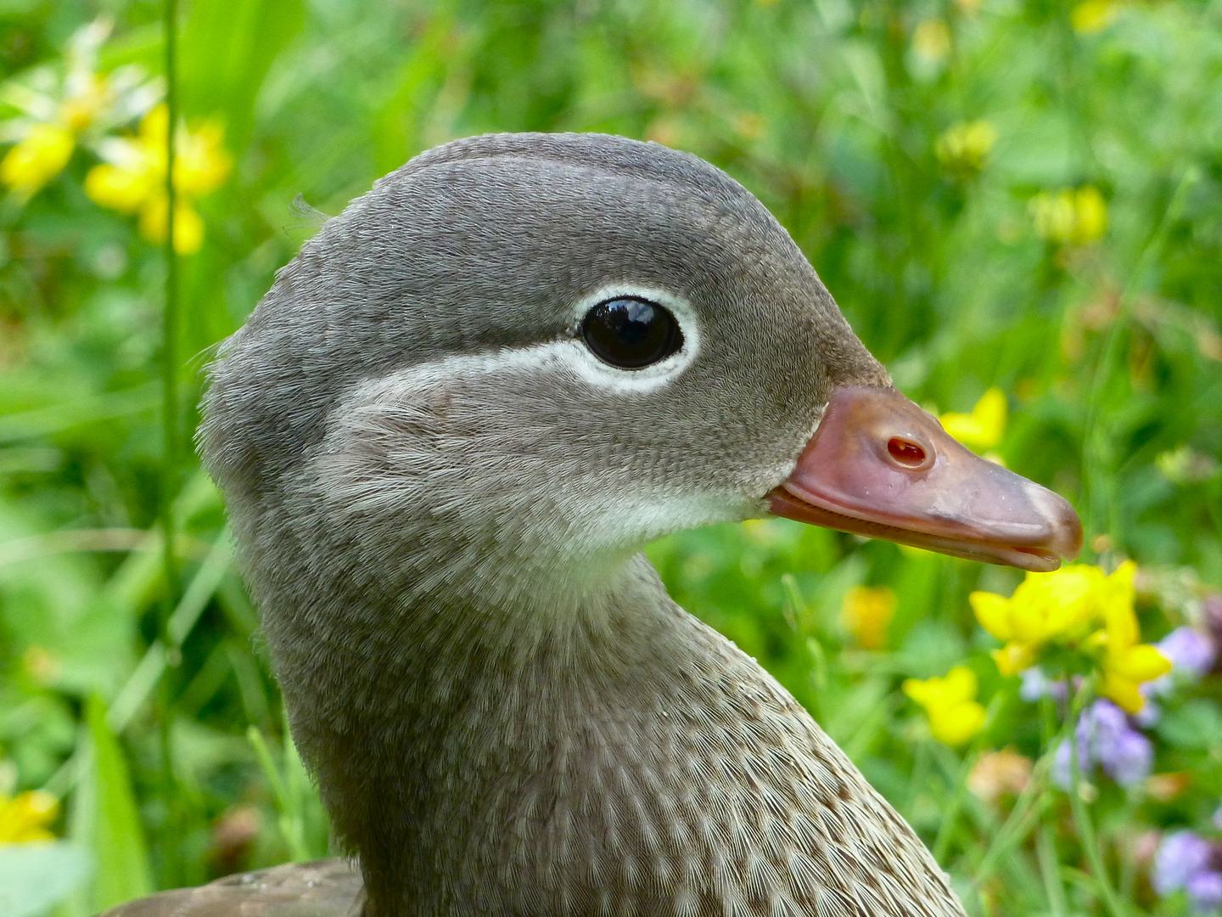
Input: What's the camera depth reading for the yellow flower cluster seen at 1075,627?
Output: 226 mm
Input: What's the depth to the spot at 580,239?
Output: 200 mm
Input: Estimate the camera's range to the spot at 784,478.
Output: 210 mm
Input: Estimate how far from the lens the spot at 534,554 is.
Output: 204 mm
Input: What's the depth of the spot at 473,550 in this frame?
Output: 202 mm
